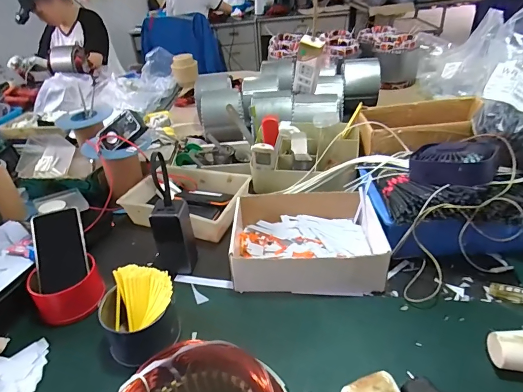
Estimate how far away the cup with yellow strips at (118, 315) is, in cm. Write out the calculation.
Edge pixels: (136, 264), (136, 367)
True size ≈ 14.7 cm
Apparent size = 367 - 264 = 103 px
Focal length ≈ 360 px
Distance = focal length · true size / apparent size = 360 · 14.7 / 103 = 51.4 cm
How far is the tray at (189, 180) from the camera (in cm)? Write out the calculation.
Edge pixels: (118, 199), (230, 225)
True size ≈ 24.9 cm
Apparent size = √((230 - 118)² + (225 - 199)²) = 115 px
Distance = focal length · true size / apparent size = 360 · 24.9 / 115 = 77.9 cm
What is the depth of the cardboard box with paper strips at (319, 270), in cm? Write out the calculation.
Edge pixels: (229, 243), (390, 248)
True size ≈ 28.3 cm
Apparent size = √((390 - 229)² + (248 - 243)²) = 161 px
Distance = focal length · true size / apparent size = 360 · 28.3 / 161 = 63.3 cm
